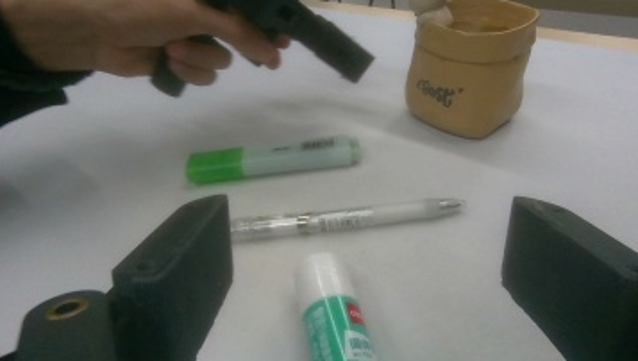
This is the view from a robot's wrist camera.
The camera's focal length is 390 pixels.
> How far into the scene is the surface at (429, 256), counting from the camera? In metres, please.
The estimated depth of the surface at (429, 256) from the camera is 0.204 m.
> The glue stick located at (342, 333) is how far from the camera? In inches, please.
Relative to the camera, the glue stick located at (342, 333) sits at a depth of 5.8 in.
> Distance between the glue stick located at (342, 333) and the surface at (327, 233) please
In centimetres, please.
The estimated distance from the surface at (327, 233) to the glue stick located at (342, 333) is 8.5 cm.
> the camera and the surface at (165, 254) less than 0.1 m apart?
yes
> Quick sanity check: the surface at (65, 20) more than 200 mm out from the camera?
yes
